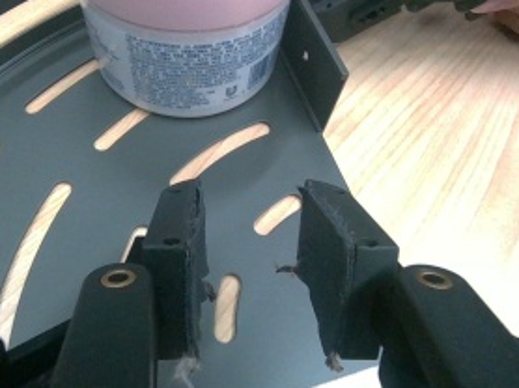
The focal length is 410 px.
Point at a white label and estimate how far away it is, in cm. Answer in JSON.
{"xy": [183, 73], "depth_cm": 16.3}
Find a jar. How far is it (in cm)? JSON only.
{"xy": [185, 32], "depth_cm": 14.5}
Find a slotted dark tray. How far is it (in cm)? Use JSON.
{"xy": [256, 368], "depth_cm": 14.1}
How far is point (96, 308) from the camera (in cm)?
6.6
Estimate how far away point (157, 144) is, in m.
0.183
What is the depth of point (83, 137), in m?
0.182
